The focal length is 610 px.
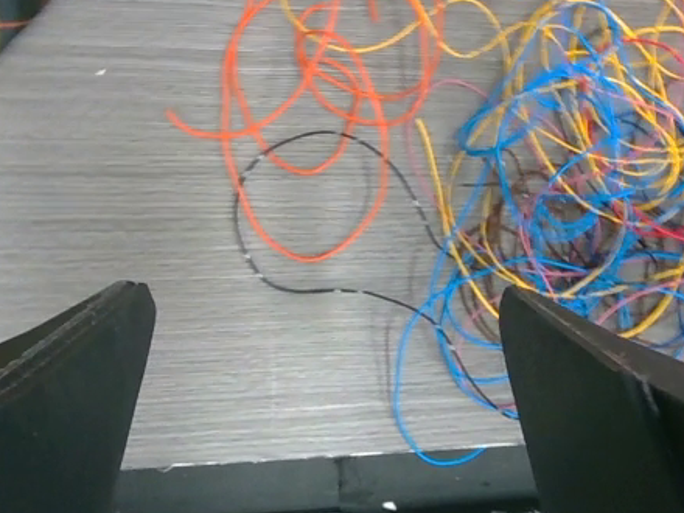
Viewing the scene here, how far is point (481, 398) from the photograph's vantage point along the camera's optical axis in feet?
1.216

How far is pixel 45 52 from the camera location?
31.9cm

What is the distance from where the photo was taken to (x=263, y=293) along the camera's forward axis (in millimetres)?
345

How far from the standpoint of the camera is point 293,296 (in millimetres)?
348

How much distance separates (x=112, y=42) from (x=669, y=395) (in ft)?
1.071

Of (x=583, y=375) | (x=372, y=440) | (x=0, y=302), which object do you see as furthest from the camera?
(x=372, y=440)

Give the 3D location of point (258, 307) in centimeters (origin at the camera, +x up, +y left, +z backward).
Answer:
(-2.8, 4.7, -34.5)

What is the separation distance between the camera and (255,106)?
0.341 metres

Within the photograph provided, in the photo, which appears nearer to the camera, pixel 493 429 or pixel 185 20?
pixel 185 20

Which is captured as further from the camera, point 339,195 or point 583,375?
point 339,195

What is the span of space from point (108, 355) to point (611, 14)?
1.209 ft

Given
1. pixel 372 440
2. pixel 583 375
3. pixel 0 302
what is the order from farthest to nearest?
pixel 372 440 → pixel 0 302 → pixel 583 375

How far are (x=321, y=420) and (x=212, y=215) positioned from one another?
0.132m

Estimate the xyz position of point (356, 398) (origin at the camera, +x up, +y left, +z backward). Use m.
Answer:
(-0.082, -0.009, -0.357)

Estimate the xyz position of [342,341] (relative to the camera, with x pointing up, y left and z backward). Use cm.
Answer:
(-4.8, 0.0, -35.5)

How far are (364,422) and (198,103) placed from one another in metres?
0.205

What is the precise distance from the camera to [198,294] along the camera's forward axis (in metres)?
0.338

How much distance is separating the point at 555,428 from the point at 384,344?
9.62 inches

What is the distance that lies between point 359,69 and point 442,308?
0.489ft

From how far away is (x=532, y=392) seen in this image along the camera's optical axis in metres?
0.130

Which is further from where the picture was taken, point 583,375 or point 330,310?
point 330,310

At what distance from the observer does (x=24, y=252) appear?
32.0 centimetres

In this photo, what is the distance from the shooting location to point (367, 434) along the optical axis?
0.359 m
